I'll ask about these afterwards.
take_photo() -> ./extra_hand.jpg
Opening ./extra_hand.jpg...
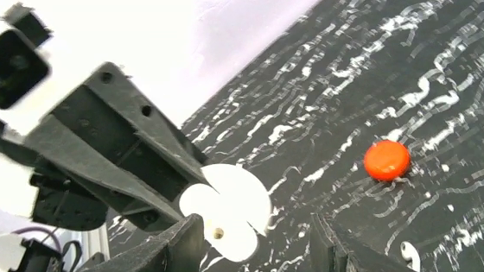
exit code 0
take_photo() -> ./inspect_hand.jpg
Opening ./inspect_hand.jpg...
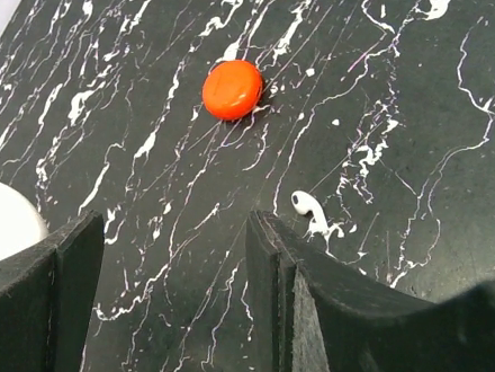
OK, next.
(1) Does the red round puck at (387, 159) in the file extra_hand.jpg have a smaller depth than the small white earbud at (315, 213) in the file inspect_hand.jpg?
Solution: no
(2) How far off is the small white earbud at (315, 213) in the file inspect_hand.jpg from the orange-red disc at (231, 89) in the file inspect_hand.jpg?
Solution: 11.6 cm
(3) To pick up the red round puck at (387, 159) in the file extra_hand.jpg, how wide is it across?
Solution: 5.1 cm
